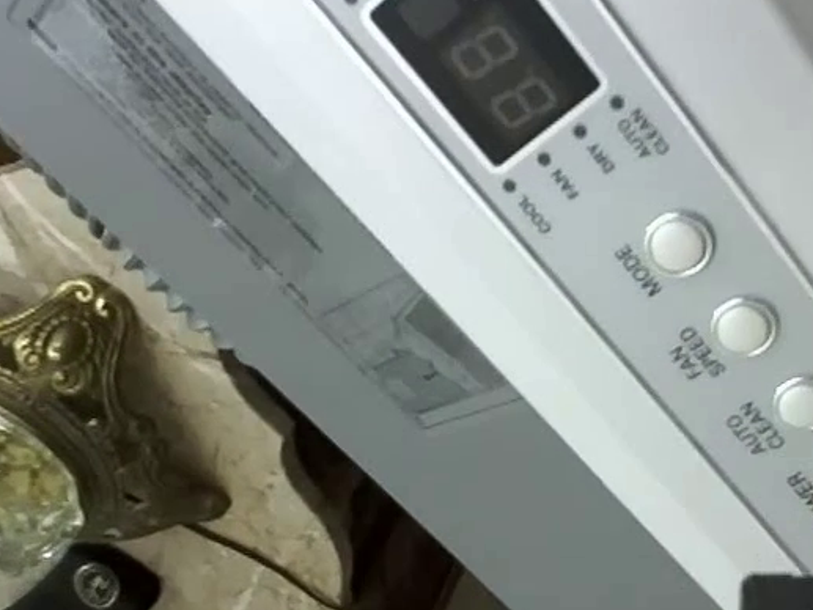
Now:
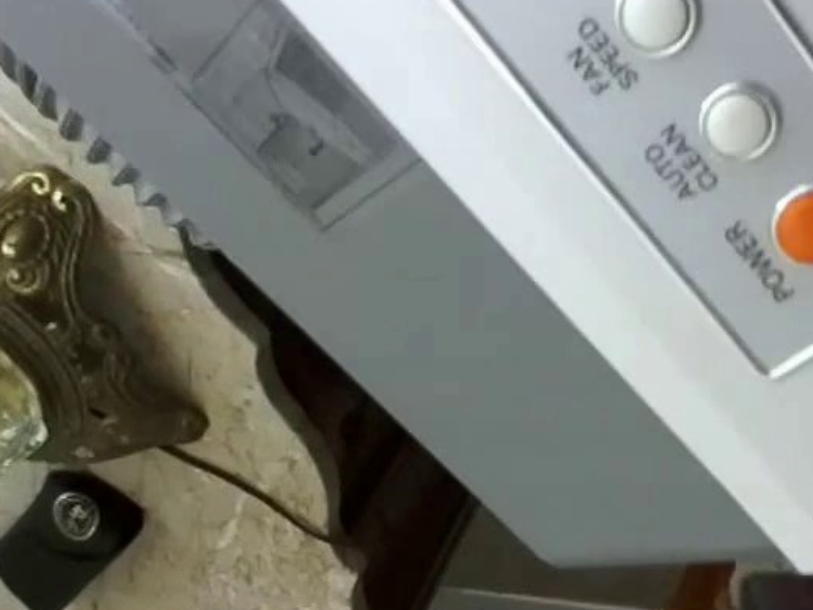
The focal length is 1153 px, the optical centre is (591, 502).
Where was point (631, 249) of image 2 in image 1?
[709, 488]
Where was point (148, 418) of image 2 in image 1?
[176, 501]
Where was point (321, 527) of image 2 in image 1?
[334, 598]
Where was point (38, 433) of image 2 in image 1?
[75, 518]
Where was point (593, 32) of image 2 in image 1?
[691, 337]
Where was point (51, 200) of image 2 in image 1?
[93, 307]
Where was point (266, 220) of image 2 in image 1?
[370, 416]
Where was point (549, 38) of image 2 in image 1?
[655, 340]
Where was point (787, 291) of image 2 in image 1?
out of view
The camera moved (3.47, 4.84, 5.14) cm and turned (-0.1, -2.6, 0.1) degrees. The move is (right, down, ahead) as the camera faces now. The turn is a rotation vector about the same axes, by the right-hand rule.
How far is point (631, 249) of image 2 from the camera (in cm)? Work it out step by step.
Match in image 1: (709, 488)
Lens distortion: small
Corrected for the turn = (709, 488) rotated by (0.1, 2.6, -0.1) degrees = (762, 486)
Shift in y = 486 - 249 = 237 px
Pixels from centre = 486 - 502 = -16 px
Depth = (focal length * move down - pixels from centre * move ahead) / shift = (1153 * 4.84 - (-16) * 5.14) / 237 = (5580.52 - (-82.24)) / 237 = 5662.76 / 237 = 23.9 cm
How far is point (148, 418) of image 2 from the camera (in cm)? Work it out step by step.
Match in image 1: (176, 501)
Lens distortion: small
Corrected for the turn = (176, 501) rotated by (0.1, 2.6, -0.1) degrees = (234, 500)
Shift in x = 234 - 148 = 86 px
Pixels from centre = 234 - 591 = -357 px
Depth = (focal length * move right - pixels from centre * move ahead) / shift = (1153 * 3.47 - (-357) * 5.14) / 86 = (4000.91 - (-1834.98)) / 86 = 5835.89 / 86 = 67.9 cm
